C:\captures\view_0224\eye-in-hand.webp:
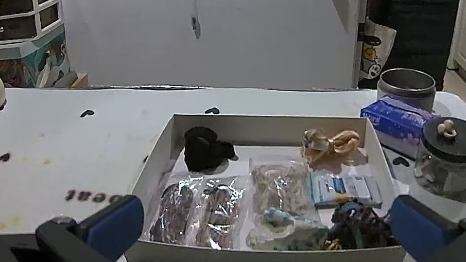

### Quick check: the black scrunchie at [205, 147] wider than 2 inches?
yep

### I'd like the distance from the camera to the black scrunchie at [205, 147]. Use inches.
22.3 inches

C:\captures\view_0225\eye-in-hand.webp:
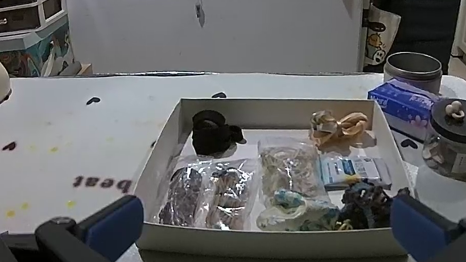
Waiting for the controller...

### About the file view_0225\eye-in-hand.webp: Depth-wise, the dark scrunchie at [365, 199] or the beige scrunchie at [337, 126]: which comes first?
the dark scrunchie

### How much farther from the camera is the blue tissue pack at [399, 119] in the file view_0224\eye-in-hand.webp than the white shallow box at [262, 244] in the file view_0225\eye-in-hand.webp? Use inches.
8.3 inches

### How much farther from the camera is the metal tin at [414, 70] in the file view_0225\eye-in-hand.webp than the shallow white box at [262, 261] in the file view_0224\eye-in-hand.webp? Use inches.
14.1 inches

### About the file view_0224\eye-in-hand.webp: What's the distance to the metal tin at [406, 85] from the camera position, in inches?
29.2 inches

